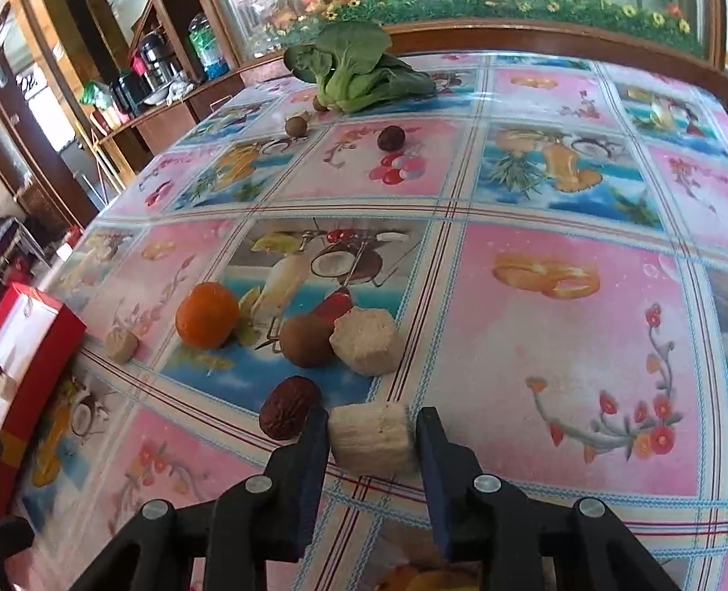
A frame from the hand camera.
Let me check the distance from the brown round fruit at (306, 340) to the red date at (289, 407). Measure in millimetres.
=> 27 millimetres
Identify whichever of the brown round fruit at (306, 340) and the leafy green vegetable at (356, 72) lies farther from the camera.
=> the leafy green vegetable
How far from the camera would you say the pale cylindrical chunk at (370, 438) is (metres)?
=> 0.103 metres
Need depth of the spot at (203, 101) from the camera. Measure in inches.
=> 45.3 inches
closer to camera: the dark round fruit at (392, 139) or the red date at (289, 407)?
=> the red date
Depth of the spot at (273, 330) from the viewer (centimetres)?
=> 16.6 centimetres
